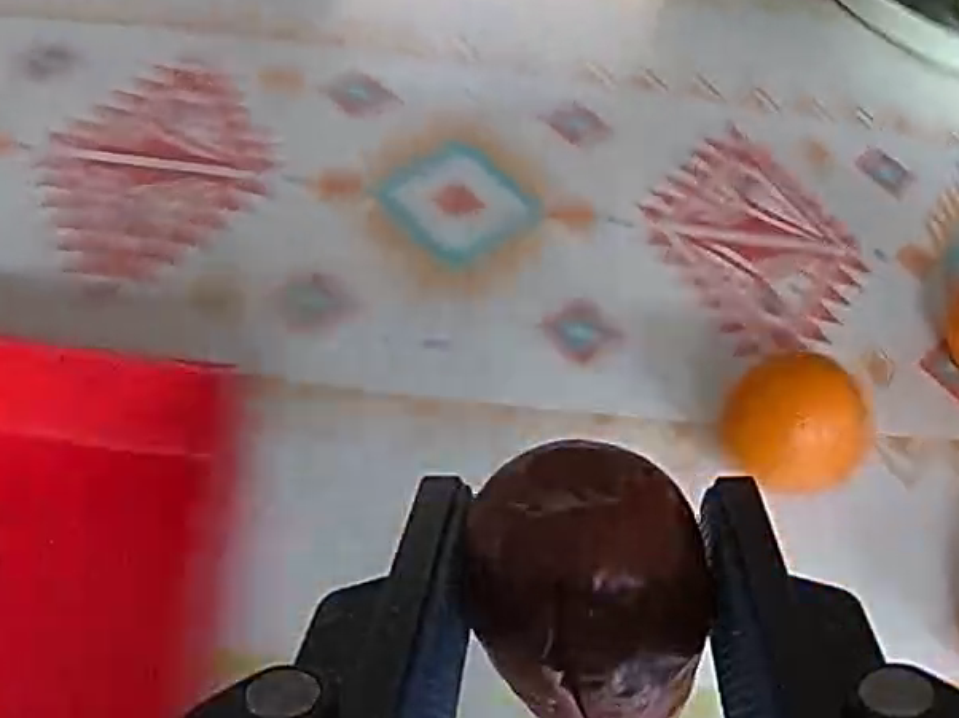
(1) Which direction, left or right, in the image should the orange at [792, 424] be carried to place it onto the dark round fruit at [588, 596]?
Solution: left
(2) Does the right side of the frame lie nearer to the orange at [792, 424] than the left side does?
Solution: yes
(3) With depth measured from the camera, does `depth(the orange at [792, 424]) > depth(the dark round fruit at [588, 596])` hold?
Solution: yes
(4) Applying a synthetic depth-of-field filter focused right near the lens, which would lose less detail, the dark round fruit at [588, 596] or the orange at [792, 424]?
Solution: the dark round fruit
